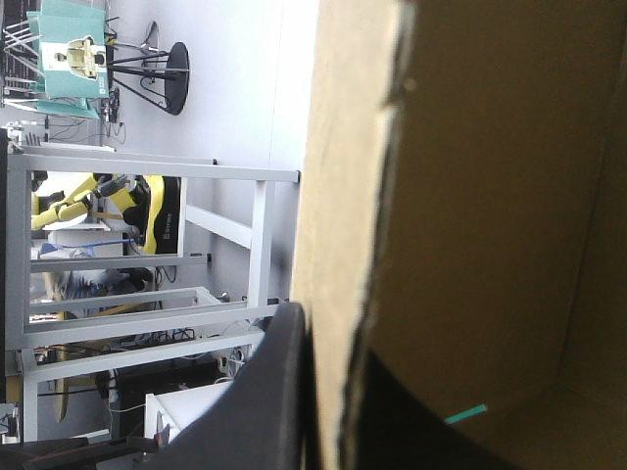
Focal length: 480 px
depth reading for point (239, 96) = 240 centimetres
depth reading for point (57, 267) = 280 centimetres
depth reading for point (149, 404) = 169 centimetres
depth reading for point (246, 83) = 235 centimetres
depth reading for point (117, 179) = 316 centimetres
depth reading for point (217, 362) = 201 centimetres
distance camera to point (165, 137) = 328 centimetres
